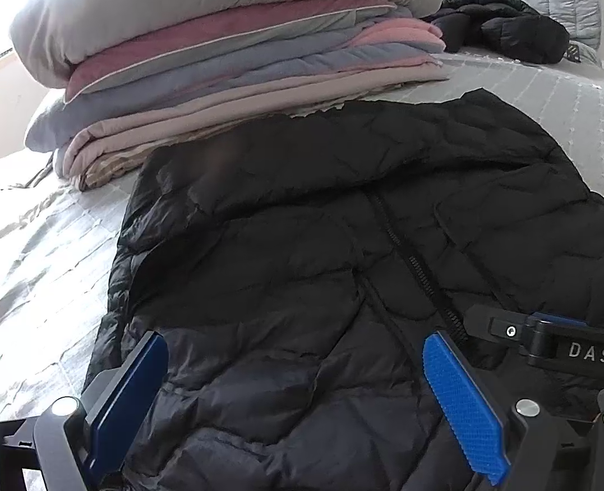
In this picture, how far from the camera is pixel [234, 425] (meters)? 0.201
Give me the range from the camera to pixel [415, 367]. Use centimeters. 21.7
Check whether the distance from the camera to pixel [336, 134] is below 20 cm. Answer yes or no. no
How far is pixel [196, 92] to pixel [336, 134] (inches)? 12.1
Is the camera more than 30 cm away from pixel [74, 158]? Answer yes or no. yes
